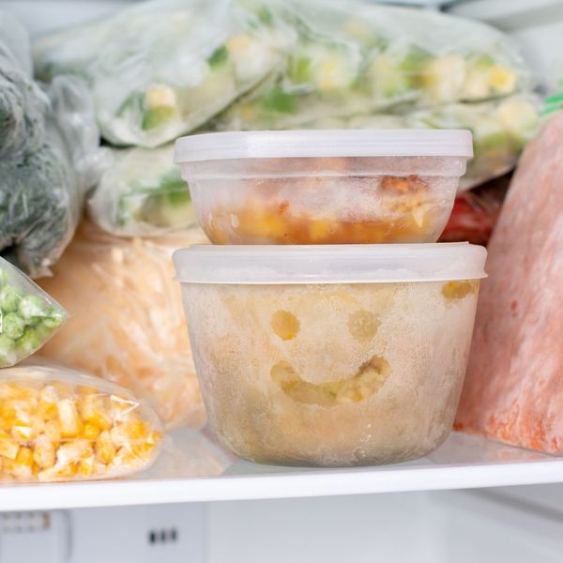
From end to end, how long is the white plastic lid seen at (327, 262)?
12.5 centimeters.
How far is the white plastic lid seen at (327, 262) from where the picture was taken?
65.6 centimeters.
